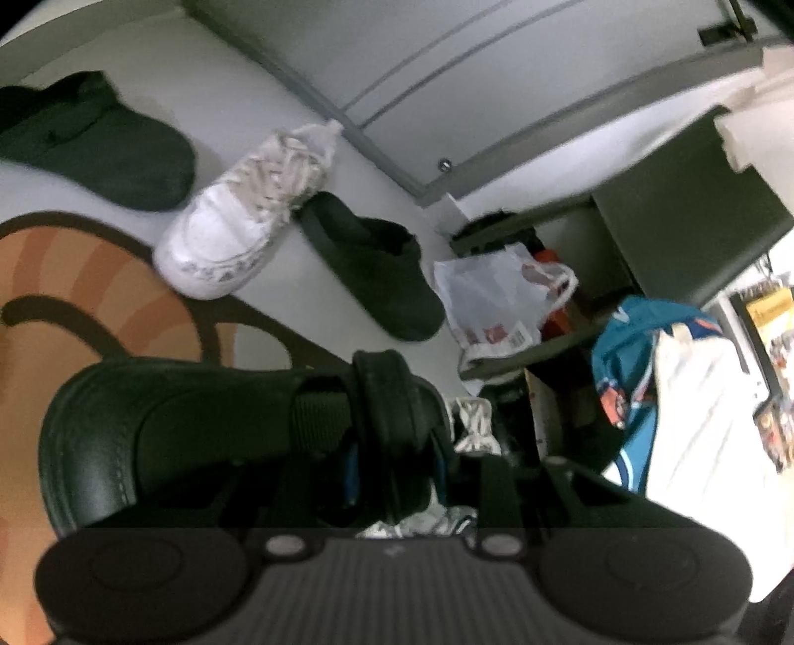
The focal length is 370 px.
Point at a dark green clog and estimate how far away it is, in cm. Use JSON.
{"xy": [377, 268], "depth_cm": 47.7}
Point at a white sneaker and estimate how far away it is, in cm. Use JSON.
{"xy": [238, 237], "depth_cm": 31.8}
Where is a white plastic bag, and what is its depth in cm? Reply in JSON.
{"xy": [496, 302], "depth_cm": 66.0}
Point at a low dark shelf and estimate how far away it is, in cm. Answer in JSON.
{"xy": [684, 209], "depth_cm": 48.5}
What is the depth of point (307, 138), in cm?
40.6
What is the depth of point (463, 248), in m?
0.889
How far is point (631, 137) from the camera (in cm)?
60.6
